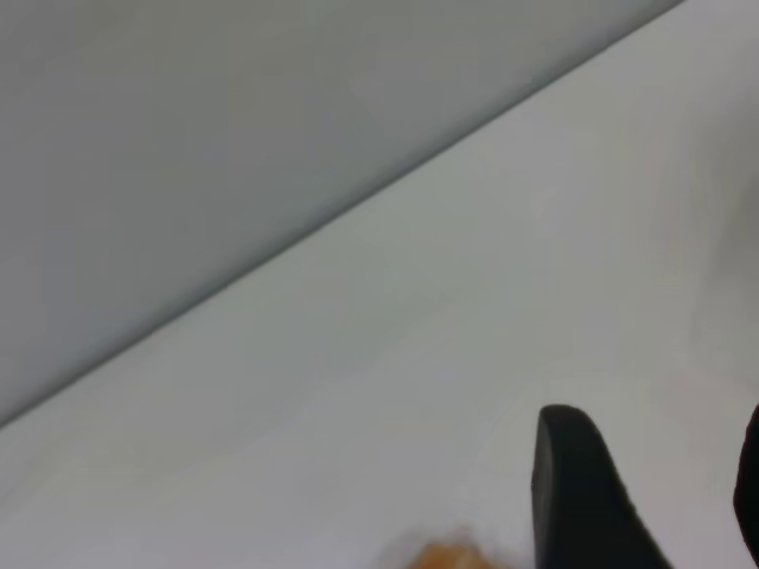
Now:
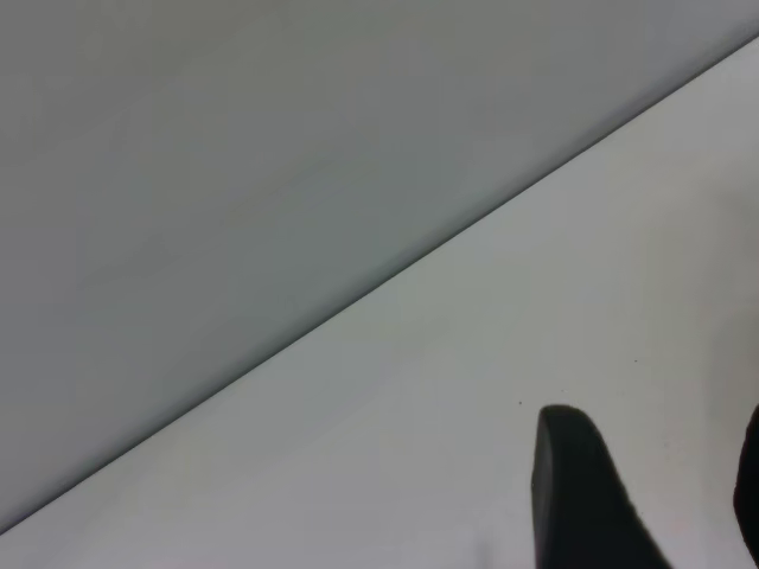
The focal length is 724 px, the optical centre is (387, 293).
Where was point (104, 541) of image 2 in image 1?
[93, 438]
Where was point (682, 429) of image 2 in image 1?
[647, 336]
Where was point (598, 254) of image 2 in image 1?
[576, 174]
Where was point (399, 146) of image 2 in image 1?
[385, 57]
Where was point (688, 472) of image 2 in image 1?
[650, 374]
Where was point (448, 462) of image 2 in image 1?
[425, 366]
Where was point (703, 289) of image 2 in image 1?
[674, 208]
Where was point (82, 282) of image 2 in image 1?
[73, 177]
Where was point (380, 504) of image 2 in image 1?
[359, 404]
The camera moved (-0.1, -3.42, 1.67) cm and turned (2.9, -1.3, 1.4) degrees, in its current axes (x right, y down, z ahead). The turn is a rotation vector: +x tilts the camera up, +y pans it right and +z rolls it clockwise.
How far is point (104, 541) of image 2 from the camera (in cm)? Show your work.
Same point in image 1: (93, 438)
Lens distortion: small
Without the rotation = (93, 438) rotated by (-2.9, 1.3, -1.4) degrees = (113, 482)
Shift in y = 482 - 541 = -59 px
Pixels from centre = 482 - 293 = 189 px
Depth = (focal length * move down - pixels from centre * move ahead) / shift = (724 * (-3.42) - 189 * 1.67) / (-59) = (-2476.08 - 315.63) / (-59) = -2791.71 / (-59) = 47.3 cm
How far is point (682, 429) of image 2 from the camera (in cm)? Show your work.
Same point in image 1: (647, 336)
Lens distortion: small
Without the rotation = (647, 336) rotated by (-2.9, 1.3, -1.4) degrees = (668, 367)
Shift in y = 367 - 429 = -62 px
Pixels from centre = 367 - 293 = 74 px
Depth = (focal length * move down - pixels from centre * move ahead) / shift = (724 * (-3.42) - 74 * 1.67) / (-62) = (-2476.08 - 123.58) / (-62) = -2599.66 / (-62) = 41.9 cm
